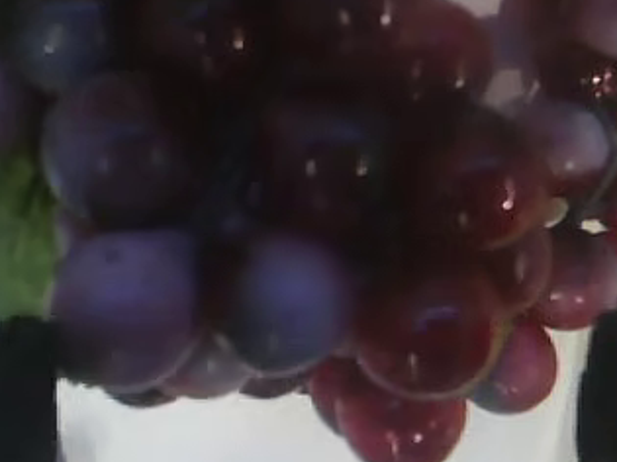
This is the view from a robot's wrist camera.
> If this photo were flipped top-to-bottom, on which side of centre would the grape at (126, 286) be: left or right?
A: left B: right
A
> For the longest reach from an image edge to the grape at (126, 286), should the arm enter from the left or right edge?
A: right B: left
A
